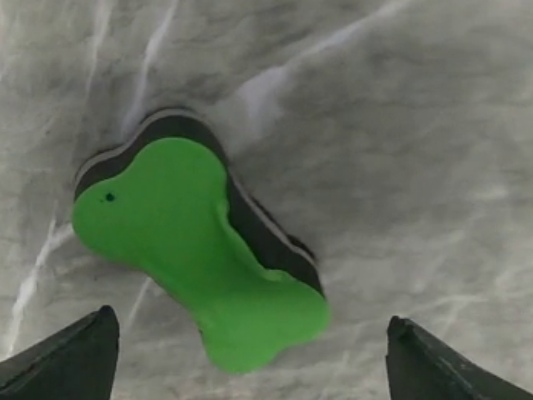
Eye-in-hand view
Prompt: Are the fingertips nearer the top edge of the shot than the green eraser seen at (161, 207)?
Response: no

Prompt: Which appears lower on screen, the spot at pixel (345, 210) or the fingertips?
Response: the fingertips

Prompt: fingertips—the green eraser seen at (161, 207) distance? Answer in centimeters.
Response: 3.7 centimeters

